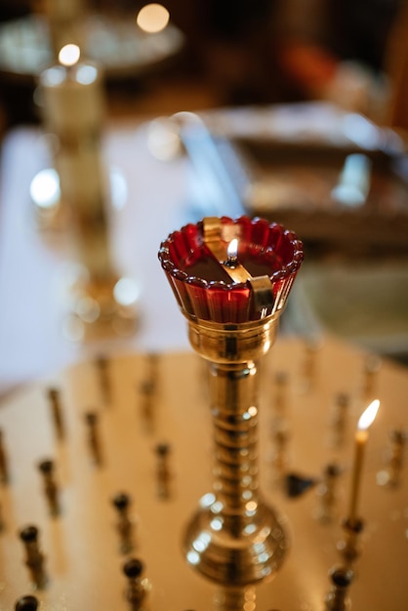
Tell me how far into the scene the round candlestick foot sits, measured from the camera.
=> ~0.595 metres.
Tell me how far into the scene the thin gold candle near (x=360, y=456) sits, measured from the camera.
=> ~0.549 metres.
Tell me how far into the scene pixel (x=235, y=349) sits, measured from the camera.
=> ~0.502 metres.
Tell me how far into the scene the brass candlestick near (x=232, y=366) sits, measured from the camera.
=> ~0.523 metres.
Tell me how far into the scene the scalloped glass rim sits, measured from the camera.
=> ~0.473 metres.
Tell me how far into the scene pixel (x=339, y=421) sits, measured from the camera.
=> ~0.709 metres.
